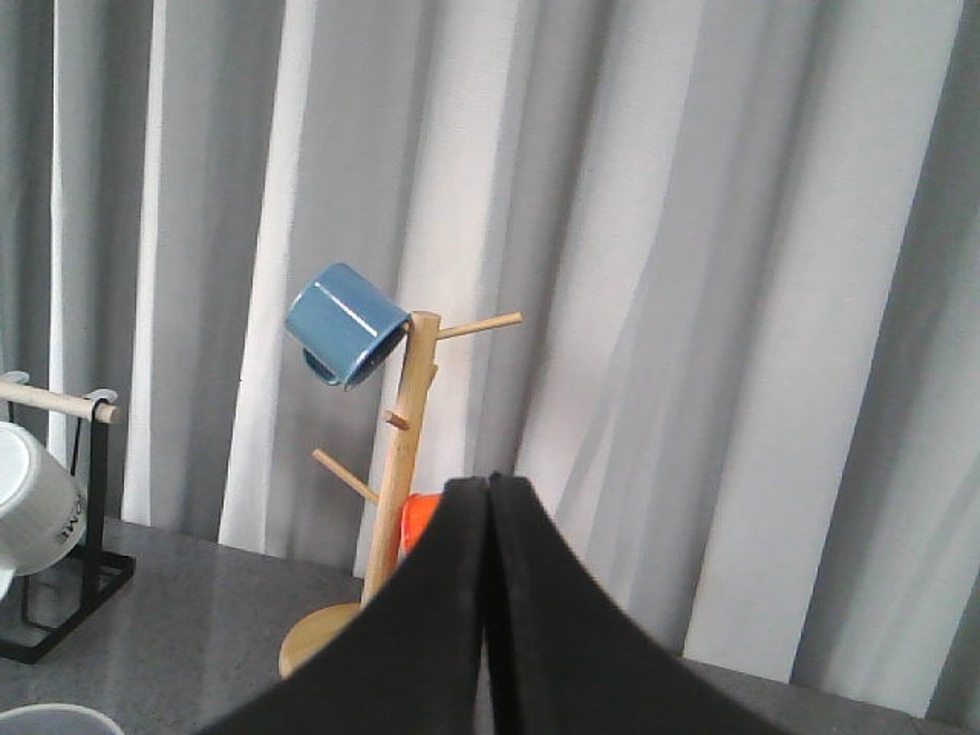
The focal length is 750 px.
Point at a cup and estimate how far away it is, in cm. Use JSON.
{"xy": [345, 322], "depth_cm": 53.1}
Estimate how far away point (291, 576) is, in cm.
70.3
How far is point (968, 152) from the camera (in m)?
0.57
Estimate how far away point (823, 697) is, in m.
0.67
